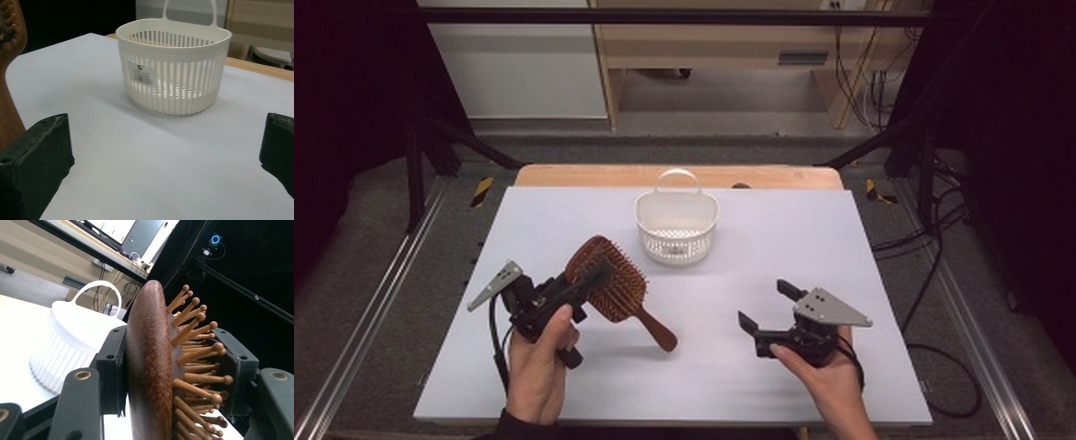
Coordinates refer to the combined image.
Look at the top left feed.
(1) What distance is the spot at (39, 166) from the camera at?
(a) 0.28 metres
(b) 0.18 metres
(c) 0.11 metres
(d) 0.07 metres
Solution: (d)
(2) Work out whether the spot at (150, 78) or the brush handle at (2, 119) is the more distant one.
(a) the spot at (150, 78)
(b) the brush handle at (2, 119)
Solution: (a)
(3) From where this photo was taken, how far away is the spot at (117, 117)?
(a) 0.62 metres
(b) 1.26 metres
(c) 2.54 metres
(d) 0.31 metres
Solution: (d)
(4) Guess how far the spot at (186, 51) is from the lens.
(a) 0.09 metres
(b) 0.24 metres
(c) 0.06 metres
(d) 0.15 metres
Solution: (b)
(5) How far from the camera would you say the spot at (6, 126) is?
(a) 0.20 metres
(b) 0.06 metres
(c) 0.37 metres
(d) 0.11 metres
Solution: (a)
